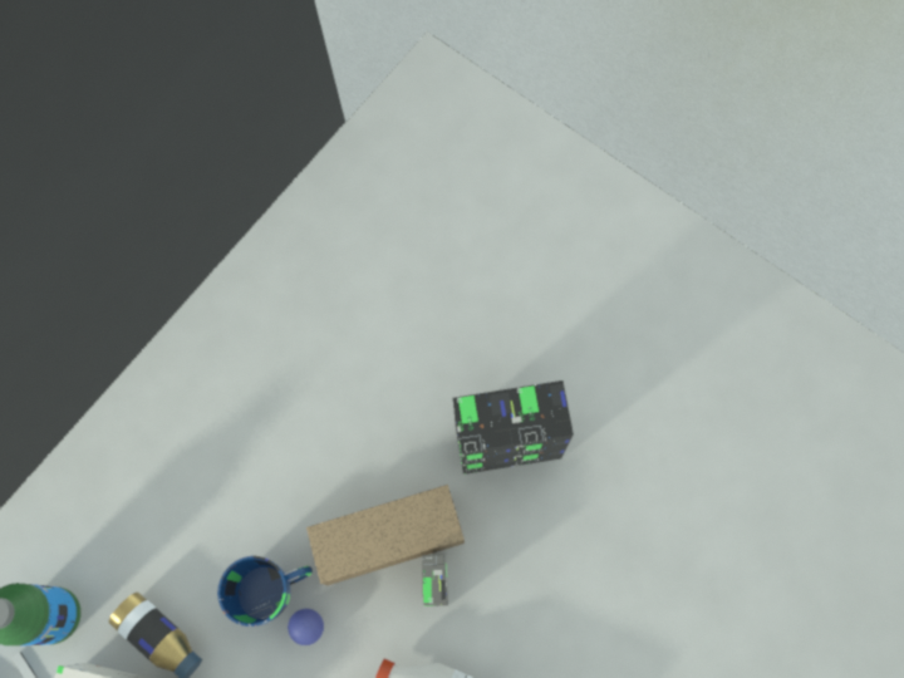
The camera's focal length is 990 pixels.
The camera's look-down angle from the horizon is 74°.
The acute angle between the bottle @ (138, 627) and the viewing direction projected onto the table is 47°.
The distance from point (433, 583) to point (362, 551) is 88 mm.
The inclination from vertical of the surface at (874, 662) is 90°.
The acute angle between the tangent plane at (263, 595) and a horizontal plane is 0°.
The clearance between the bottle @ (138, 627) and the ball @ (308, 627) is 98 mm.
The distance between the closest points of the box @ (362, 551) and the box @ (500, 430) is 25 mm.
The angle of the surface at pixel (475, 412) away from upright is 90°.
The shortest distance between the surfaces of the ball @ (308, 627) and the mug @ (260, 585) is 10 mm.
